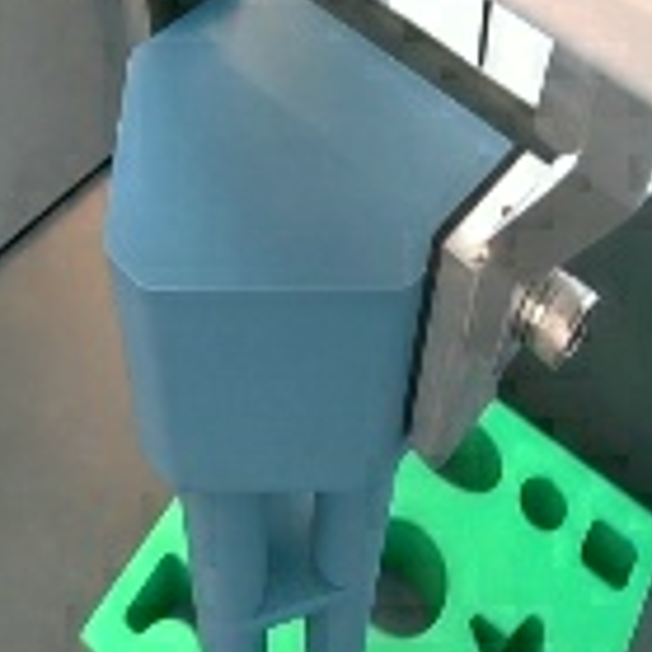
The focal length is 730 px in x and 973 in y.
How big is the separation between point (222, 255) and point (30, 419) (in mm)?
409

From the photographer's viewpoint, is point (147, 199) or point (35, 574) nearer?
point (147, 199)

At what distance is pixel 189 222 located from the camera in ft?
0.378

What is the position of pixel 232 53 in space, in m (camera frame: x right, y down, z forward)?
(-0.017, -0.037, 0.137)

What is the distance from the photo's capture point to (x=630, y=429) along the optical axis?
439mm

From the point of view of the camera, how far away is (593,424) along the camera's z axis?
45.5 centimetres

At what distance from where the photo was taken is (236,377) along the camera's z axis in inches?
4.83

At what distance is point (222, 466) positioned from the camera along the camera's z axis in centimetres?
13.8

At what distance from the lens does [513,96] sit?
1.412 ft

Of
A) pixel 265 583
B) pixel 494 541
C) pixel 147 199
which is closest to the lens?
pixel 147 199

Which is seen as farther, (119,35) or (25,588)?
(119,35)

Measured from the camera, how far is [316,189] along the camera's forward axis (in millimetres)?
119

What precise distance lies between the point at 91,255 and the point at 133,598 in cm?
24.4

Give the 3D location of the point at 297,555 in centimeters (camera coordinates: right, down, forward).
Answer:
(-0.8, 4.6, 19.2)

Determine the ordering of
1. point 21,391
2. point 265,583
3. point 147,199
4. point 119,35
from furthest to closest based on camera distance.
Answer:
point 119,35 > point 21,391 > point 265,583 > point 147,199

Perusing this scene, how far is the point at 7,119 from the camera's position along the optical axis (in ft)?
1.793

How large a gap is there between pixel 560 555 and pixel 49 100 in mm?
442

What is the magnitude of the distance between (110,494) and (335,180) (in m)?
0.372

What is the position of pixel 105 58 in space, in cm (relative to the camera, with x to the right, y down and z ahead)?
(-17.8, -16.0, 59.2)

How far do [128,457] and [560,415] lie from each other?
0.907 ft

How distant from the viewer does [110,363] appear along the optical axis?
1.644ft

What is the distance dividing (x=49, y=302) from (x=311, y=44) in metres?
0.432
